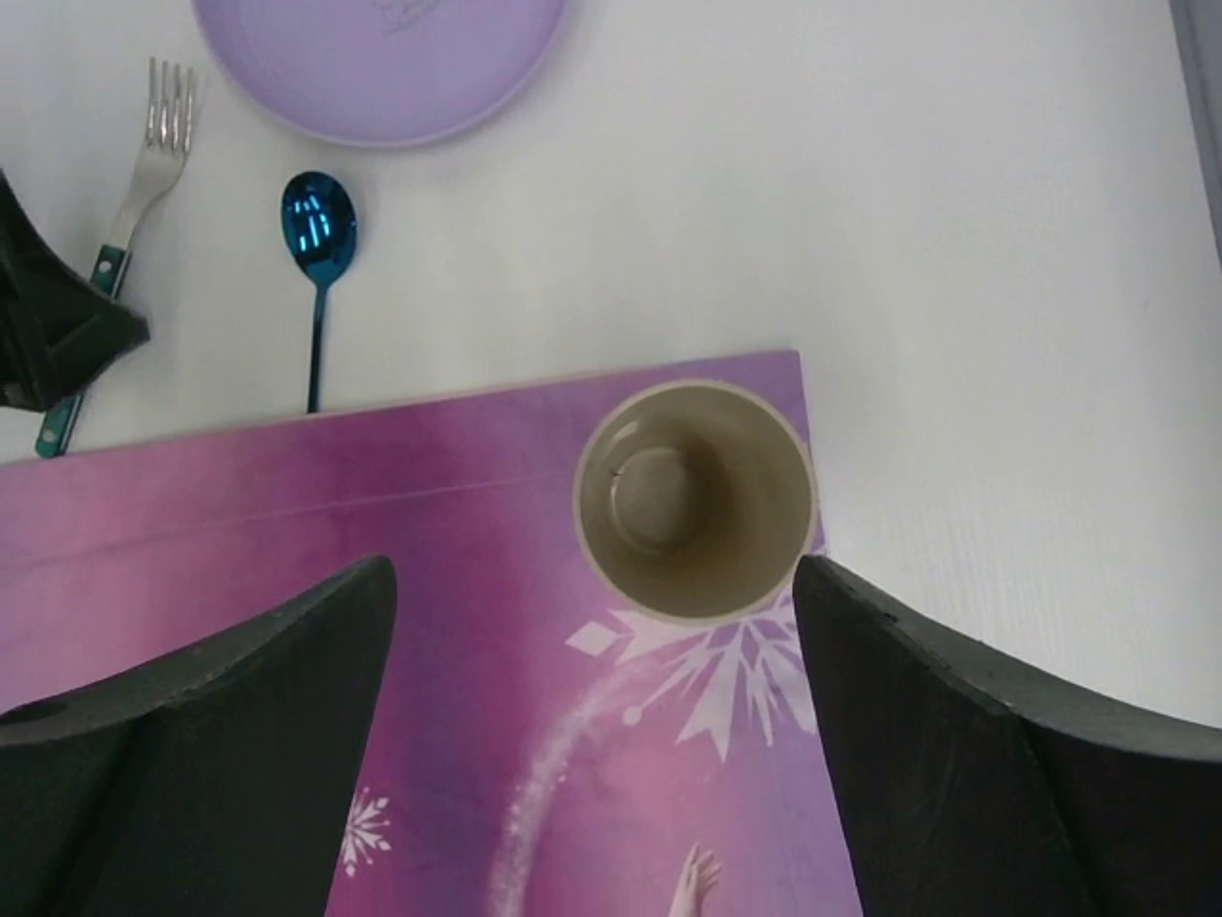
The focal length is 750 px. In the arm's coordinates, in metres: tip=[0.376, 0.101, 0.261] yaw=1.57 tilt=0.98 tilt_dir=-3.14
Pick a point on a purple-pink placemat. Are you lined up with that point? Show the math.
Purple-pink placemat: at (566, 740)
Where the gripper would land if lowered vertically: (597, 558)
Offset right in the picture ~ -0.017 m
Offset up in the picture ~ -0.094 m
Picture right, in the arm's axes = (cos(yaw), sin(yaw)) = (cos(1.57), sin(1.57)) = (0.001, 1.000)
Picture up, in the arm's axes = (-sin(yaw), cos(yaw)) = (-1.000, 0.001)
Move = offset right * picture right + offset up * picture up = -0.017 * (0.001, 1.000) + (-0.094) * (-1.000, 0.001) = (0.094, -0.017) m
Goal = tip + move = (0.376, 0.101) + (0.094, -0.017) = (0.470, 0.084) m
Length of the move = sqrt(0.094**2 + (-0.017)**2) = 0.096 m
Lined up (within 0.02 m)? 0.096 >= 0.02, so no
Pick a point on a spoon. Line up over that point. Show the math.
Spoon: at (316, 205)
Where the gripper would land if lowered vertically: (597, 558)
Offset right in the picture ~ -0.143 m
Offset up in the picture ~ 0.175 m
Picture right, in the arm's axes = (cos(yaw), sin(yaw)) = (cos(1.57), sin(1.57)) = (0.001, 1.000)
Picture up, in the arm's axes = (-sin(yaw), cos(yaw)) = (-1.000, 0.001)
Move = offset right * picture right + offset up * picture up = -0.143 * (0.001, 1.000) + 0.175 * (-1.000, 0.001) = (-0.175, -0.143) m
Goal = tip + move = (0.376, 0.101) + (-0.175, -0.143) = (0.201, -0.042) m
Length of the move = sqrt((-0.175)**2 + (-0.143)**2) = 0.226 m
Lined up before the move (within 0.02 m)? 0.226 >= 0.02, so no
